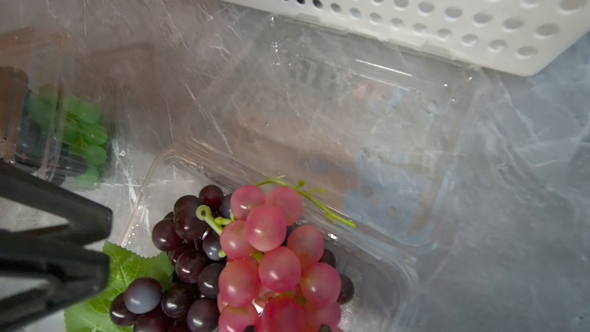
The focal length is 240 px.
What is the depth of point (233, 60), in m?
0.23
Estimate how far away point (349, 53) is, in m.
0.20
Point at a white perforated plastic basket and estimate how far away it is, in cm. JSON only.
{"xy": [508, 31], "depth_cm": 13.6}
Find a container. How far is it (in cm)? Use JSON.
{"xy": [350, 115], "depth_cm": 18.9}
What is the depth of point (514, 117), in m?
0.16
